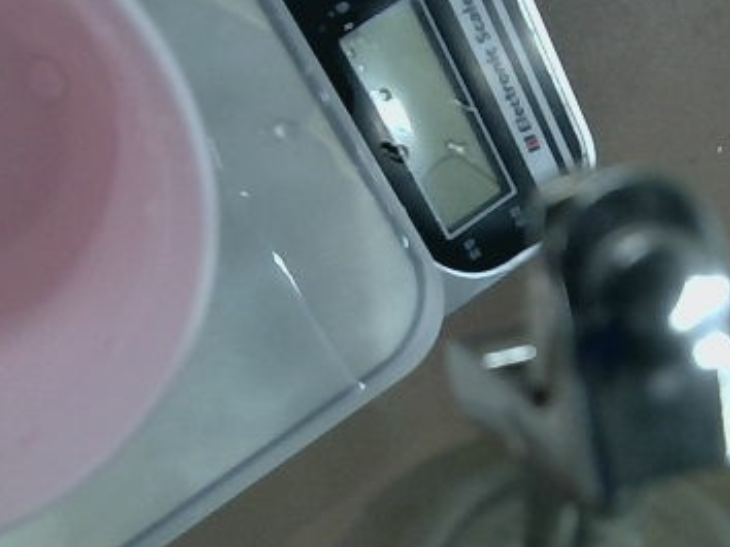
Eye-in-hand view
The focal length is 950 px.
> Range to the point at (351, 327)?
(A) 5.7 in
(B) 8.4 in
B
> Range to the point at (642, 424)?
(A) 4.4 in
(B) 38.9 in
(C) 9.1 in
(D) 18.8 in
A
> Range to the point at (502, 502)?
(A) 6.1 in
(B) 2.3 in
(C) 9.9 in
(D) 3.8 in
A
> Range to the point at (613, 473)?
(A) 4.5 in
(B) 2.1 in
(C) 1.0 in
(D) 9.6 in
A
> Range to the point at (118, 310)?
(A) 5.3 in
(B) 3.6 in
A
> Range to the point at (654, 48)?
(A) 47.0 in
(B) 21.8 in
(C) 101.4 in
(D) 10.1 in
D
